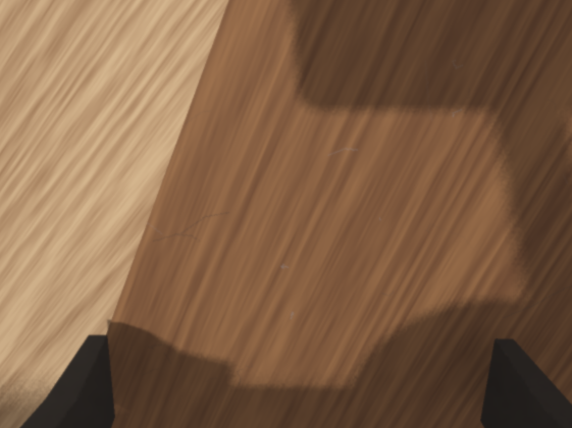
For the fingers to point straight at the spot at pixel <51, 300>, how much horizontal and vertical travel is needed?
I'd say 0.060 meters to the left and 0.017 meters up.

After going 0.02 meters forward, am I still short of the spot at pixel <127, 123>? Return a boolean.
False

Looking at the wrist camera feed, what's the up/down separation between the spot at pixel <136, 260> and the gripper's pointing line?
Offset is 0.028 meters up.

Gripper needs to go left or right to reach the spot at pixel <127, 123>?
Left, no doubt.

